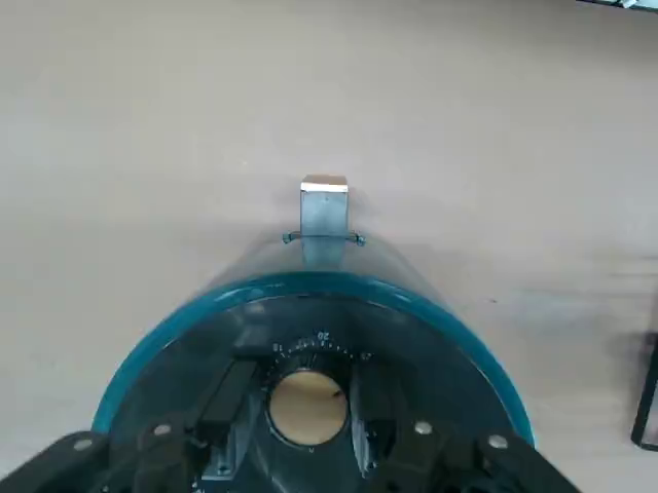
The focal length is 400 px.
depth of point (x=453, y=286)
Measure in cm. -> Looks like 43.6cm.
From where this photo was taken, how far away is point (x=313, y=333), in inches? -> It's roughly 6.7in from the lens.
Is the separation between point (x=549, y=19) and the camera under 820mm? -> yes
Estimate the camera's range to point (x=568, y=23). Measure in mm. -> It's 406mm away.
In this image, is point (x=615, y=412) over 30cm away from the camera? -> yes
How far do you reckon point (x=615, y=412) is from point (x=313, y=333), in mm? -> Just about 458mm.
